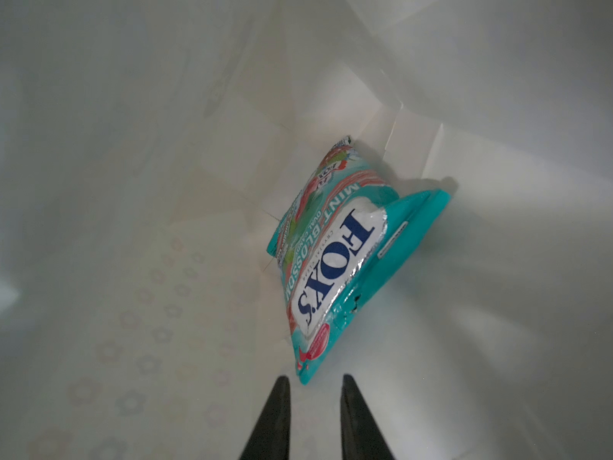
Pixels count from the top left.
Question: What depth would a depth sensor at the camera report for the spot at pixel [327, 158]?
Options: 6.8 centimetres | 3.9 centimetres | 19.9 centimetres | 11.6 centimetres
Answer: 19.9 centimetres

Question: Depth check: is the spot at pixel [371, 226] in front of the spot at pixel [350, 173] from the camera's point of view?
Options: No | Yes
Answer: Yes

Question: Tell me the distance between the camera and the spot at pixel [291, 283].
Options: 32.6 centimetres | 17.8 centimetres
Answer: 17.8 centimetres

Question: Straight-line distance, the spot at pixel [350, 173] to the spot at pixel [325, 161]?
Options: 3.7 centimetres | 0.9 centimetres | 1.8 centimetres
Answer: 3.7 centimetres

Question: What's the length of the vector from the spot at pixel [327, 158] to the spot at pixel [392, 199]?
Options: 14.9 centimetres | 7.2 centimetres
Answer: 7.2 centimetres

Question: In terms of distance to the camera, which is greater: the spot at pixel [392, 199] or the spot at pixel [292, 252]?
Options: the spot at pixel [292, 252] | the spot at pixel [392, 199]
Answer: the spot at pixel [292, 252]

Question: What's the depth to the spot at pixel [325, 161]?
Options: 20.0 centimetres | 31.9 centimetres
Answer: 20.0 centimetres

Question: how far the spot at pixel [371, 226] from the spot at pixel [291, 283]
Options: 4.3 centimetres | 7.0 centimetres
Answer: 7.0 centimetres

